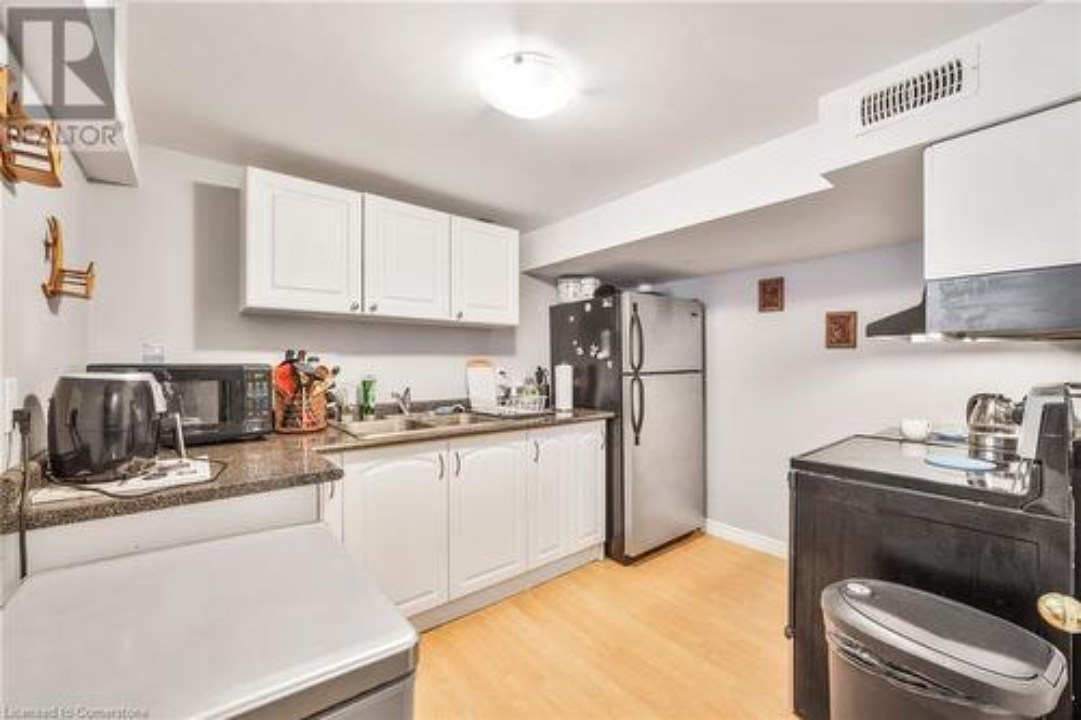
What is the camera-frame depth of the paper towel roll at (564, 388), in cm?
307.9
